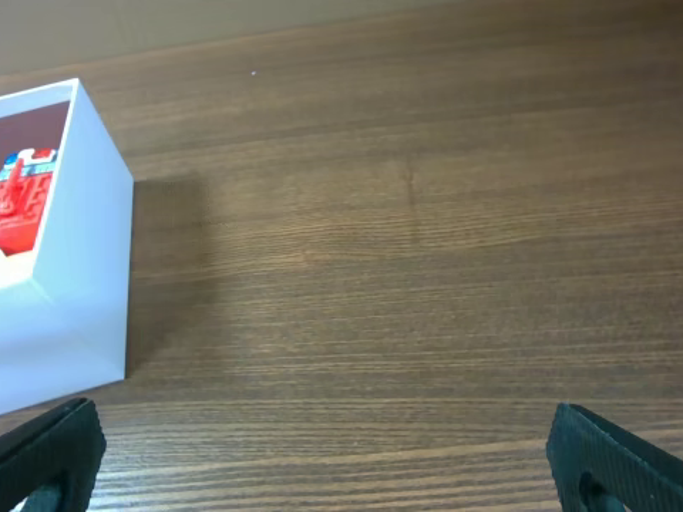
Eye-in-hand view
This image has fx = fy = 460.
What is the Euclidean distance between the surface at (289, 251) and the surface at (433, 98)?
20.9 cm
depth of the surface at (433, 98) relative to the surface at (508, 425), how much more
19.5 cm
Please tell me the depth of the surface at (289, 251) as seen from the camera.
30.7 cm
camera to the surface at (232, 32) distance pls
55.2 cm
